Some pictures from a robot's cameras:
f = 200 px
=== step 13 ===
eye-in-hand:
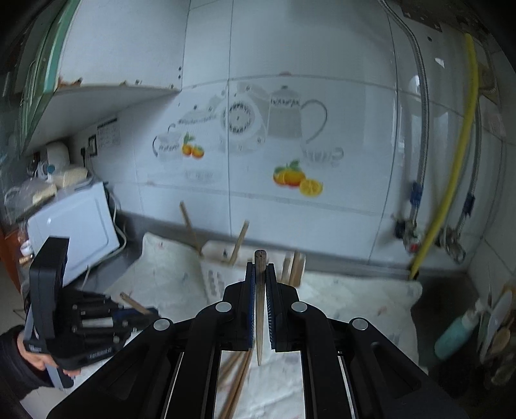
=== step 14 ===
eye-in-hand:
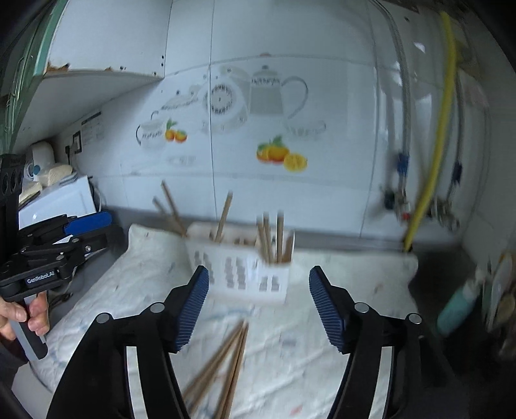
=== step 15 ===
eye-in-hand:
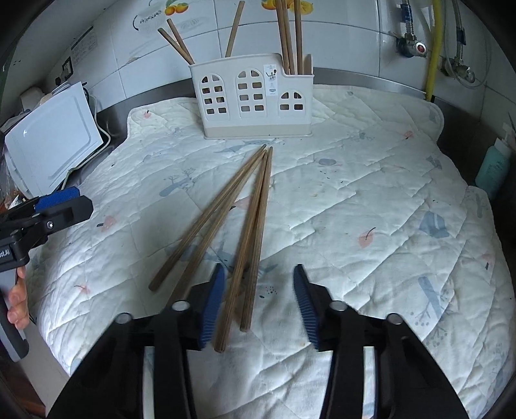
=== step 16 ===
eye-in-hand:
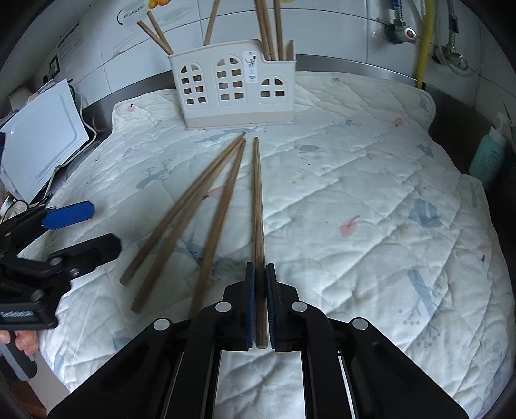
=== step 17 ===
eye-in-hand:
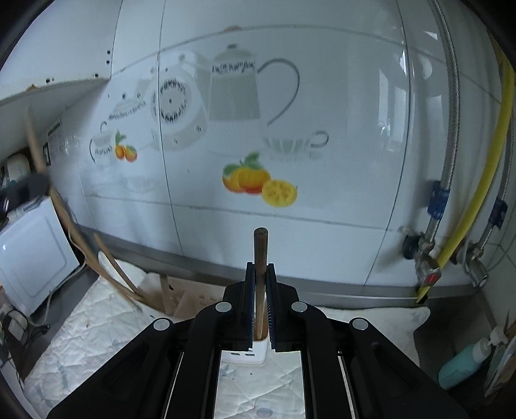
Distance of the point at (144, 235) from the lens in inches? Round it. 14 inches
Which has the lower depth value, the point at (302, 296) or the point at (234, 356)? The point at (234, 356)
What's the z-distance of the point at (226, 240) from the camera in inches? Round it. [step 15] 7 inches
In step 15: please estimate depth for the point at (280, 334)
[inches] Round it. 4 inches
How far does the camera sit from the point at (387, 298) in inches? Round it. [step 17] 10 inches
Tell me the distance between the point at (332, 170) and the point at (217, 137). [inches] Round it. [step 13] 9 inches
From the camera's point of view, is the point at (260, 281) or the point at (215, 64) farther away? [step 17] The point at (215, 64)
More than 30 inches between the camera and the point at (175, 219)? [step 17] No
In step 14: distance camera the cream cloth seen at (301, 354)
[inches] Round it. 10 inches
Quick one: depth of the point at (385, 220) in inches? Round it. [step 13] 13 inches
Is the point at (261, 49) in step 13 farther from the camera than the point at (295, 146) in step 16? Yes
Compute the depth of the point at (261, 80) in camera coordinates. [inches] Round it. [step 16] 9 inches
